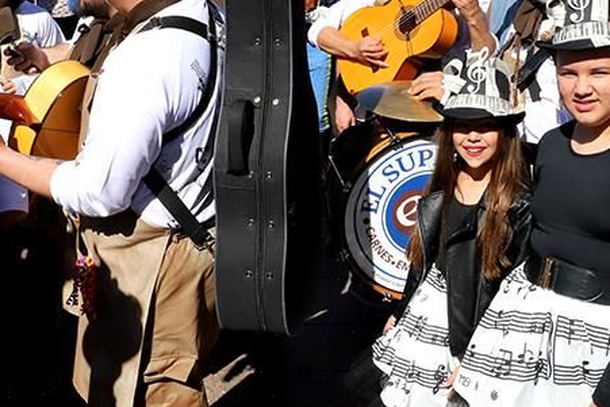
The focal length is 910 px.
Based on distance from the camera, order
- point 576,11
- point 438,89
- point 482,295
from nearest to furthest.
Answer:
point 576,11, point 482,295, point 438,89

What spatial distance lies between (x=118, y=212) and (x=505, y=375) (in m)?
1.47

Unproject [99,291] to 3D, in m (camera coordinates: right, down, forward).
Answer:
(-0.76, 0.32, 3.44)

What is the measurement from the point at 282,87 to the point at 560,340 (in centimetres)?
121

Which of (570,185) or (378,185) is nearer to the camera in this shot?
(570,185)

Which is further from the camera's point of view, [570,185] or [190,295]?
[190,295]

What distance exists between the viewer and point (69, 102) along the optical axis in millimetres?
3689

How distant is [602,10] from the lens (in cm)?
274

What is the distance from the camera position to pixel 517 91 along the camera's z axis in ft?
11.9

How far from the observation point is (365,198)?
4.65 meters

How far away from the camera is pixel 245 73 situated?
2.96 m

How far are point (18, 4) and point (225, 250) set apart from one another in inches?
156

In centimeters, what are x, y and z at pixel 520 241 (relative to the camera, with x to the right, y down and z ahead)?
(76, 13, 322)

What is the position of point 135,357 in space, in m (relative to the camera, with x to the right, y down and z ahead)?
(-0.62, 0.56, 3.39)

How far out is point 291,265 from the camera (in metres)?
3.18

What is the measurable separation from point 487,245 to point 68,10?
21.1 feet

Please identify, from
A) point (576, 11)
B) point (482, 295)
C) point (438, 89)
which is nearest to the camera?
point (576, 11)

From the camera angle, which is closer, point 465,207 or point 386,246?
point 465,207

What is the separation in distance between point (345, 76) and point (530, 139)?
92.4 inches

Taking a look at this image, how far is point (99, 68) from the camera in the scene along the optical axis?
11.9 feet

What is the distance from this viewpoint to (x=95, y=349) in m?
3.49

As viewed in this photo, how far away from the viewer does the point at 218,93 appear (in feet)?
10.6

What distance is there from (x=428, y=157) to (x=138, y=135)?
1920mm
